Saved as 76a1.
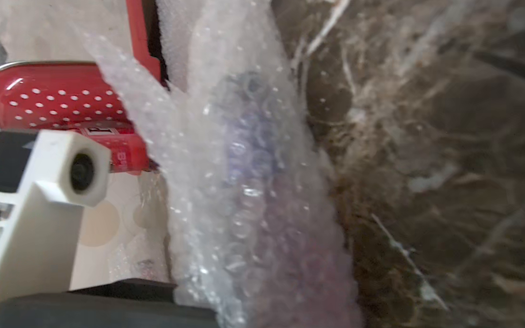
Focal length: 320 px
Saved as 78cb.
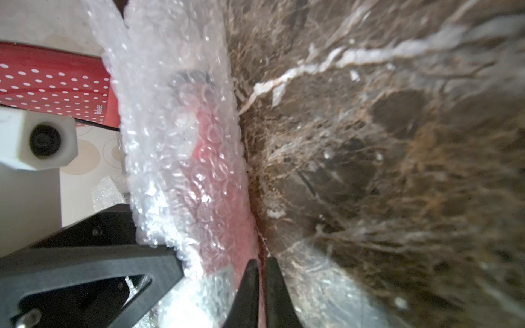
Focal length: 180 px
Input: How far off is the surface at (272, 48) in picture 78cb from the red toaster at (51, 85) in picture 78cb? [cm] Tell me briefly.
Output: About 35.3 cm apart.
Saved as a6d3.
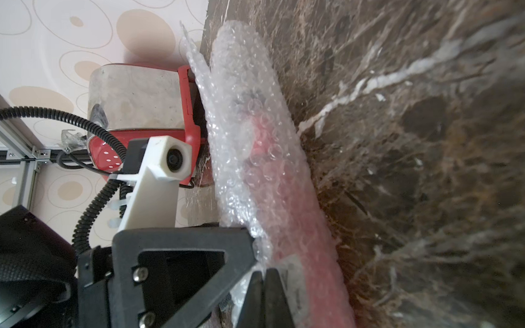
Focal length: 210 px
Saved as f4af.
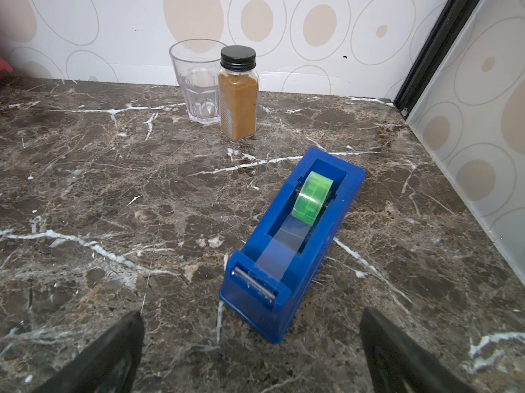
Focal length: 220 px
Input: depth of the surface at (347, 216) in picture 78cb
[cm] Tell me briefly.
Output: 8.6 cm from the camera.
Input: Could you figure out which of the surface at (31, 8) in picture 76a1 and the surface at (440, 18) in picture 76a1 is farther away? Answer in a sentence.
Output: The surface at (31, 8) in picture 76a1 is more distant.
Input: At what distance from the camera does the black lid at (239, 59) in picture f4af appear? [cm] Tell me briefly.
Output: Roughly 25.0 cm from the viewpoint.
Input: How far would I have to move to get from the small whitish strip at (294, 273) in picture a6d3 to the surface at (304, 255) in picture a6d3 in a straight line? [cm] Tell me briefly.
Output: Looks like 1.0 cm.
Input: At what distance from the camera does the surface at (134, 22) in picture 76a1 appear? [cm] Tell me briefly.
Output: 36.6 cm.
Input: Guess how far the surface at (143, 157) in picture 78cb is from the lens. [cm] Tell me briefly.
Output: About 9.1 cm.
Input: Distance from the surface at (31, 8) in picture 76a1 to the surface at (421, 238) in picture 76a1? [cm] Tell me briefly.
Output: Straight line: 40.8 cm.
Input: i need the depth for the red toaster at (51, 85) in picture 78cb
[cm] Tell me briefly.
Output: About 26.6 cm.
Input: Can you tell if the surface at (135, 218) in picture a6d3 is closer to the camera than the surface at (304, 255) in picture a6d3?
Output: No.
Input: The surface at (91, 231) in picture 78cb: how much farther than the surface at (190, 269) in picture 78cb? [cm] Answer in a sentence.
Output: That's about 3.9 cm.
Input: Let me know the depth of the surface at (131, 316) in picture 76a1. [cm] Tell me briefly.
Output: 9.9 cm or so.
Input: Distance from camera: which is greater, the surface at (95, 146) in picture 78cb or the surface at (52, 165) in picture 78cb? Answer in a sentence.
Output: The farther one is the surface at (95, 146) in picture 78cb.
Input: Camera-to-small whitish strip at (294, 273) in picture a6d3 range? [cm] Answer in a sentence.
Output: I'd say 10.0 cm.
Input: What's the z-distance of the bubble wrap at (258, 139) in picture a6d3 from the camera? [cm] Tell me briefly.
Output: 12.0 cm or so.
